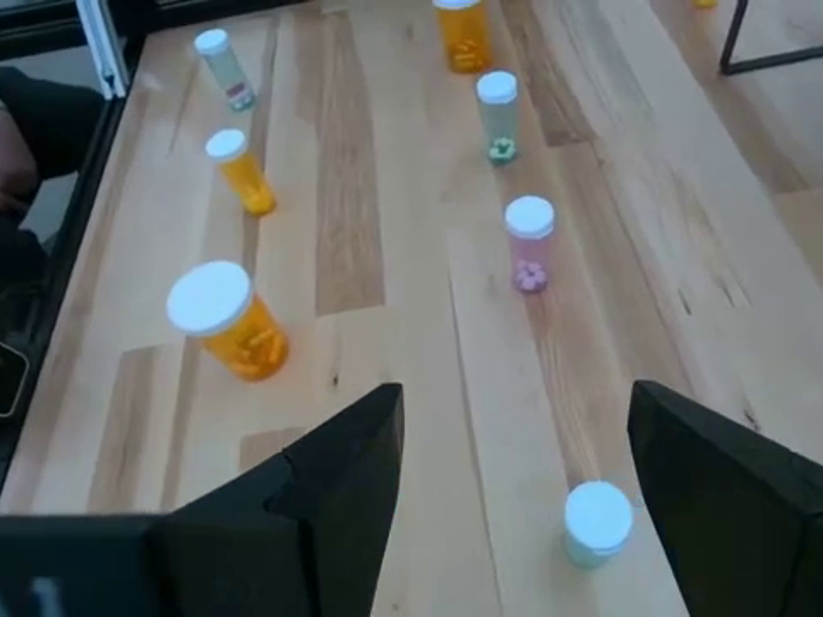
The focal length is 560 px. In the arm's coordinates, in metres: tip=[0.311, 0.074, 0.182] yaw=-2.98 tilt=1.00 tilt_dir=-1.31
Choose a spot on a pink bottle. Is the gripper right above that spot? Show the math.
Pink bottle: pixel (530, 213)
Spot straight below the gripper: (554, 587)
Offset right in the picture ≈ 0.005 m, ignoring height (the point only appears left of the landing spot because of the viewpoint)
Offset up in the picture ≈ 0.175 m
Picture right, in the arm's axes = (cos(yaw), sin(yaw)) = (cos(-2.98), sin(-2.98)) = (-0.987, -0.161)
Picture up, in the arm's axes = (-sin(yaw), cos(yaw)) = (0.161, -0.987)
Move = offset right · picture right + offset up · picture up = 0.005 · (-0.987, -0.161) + 0.175 · (0.161, -0.987) = (0.023, -0.174) m
Goal = tip + move = (0.311, 0.074) + (0.023, -0.174) = (0.334, -0.100) m
Distance to move = √(0.023² + (-0.174)²) = 0.176 m
Lined up (within 0.02 m)? 0.176 ≥ 0.02, so no
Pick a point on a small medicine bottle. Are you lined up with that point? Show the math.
Small medicine bottle: pixel (216, 311)
Spot straight below the gripper: (554, 587)
Offset right in the picture ≈ -0.161 m
Offset up in the picture ≈ 0.121 m
Picture right, in the arm's axes = (cos(yaw), sin(yaw)) = (cos(-2.98), sin(-2.98)) = (-0.987, -0.161)
Picture up, in the arm's axes = (-sin(yaw), cos(yaw)) = (0.161, -0.987)
Move = offset right · picture right + offset up · picture up = -0.161 · (-0.987, -0.161) + 0.121 · (0.161, -0.987) = (0.178, -0.094) m
Goal = tip + move = (0.311, 0.074) + (0.178, -0.094) = (0.489, -0.020) m
Distance to move = √(0.178² + (-0.094)²) = 0.201 m
Lined up (within 0.02 m)? 0.201 ≥ 0.02, so no
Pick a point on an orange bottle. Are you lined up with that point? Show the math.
Orange bottle: pixel (468, 26)
Spot straight below the gripper: (554, 587)
Offset right in the picture ≈ -0.030 m
Offset up in the picture ≈ 0.401 m
Picture right, in the arm's axes = (cos(yaw), sin(yaw)) = (cos(-2.98), sin(-2.98)) = (-0.987, -0.161)
Picture up, in the arm's axes = (-sin(yaw), cos(yaw)) = (0.161, -0.987)
Move = offset right · picture right + offset up · picture up = -0.030 · (-0.987, -0.161) + 0.401 · (0.161, -0.987) = (0.094, -0.391) m
Goal = tip + move = (0.311, 0.074) + (0.094, -0.391) = (0.405, -0.317) m
Distance to move = √(0.094² + (-0.391)²) = 0.402 m
Lined up (within 0.02 m)? 0.402 ≥ 0.02, so no
